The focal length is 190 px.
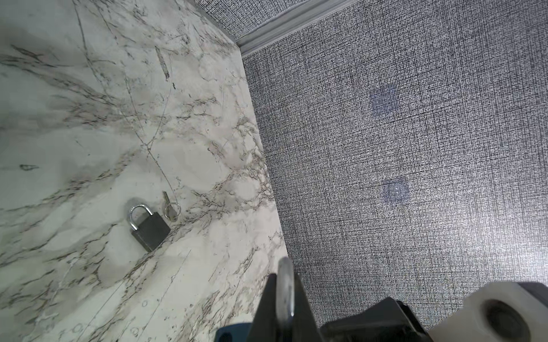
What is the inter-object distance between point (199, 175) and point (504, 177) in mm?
689

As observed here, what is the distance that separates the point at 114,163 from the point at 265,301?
22.4 centimetres

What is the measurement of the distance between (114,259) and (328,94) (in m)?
0.56

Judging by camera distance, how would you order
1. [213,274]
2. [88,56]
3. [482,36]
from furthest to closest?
[482,36]
[213,274]
[88,56]

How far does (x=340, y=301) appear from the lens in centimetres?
63.6

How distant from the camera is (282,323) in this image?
0.204 ft

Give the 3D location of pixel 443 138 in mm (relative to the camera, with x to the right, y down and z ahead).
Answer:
(409, -88, 488)

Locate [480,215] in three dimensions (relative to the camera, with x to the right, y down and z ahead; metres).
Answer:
(0.506, 0.095, 0.487)

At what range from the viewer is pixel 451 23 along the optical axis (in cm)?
45.3

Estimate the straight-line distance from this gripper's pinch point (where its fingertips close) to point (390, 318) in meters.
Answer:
0.12

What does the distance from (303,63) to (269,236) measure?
47.2cm

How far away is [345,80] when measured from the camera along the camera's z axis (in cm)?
53.8

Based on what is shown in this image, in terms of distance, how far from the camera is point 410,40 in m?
0.48

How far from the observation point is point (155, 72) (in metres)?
0.27

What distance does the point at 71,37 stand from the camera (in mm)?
191

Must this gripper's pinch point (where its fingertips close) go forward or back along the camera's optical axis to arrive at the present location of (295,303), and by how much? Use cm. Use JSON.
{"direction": "back", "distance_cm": 2.2}

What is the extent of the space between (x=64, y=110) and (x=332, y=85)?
54.1cm

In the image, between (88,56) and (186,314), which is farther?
(186,314)

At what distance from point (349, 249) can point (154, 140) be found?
22.78 inches

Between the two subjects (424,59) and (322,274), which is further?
(322,274)

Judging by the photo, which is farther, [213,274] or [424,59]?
[424,59]

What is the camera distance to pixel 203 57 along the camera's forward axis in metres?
0.38

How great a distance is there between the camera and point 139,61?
0.831 ft

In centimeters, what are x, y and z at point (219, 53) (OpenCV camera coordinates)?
(-14.6, -26.2, 44.0)

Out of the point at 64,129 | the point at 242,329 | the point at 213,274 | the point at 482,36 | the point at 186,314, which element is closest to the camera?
the point at 242,329

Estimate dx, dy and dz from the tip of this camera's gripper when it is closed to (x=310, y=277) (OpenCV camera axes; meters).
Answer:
(0.097, 0.275, 0.562)

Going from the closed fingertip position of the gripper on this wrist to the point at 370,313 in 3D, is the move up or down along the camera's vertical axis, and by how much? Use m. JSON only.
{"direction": "down", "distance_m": 0.049}
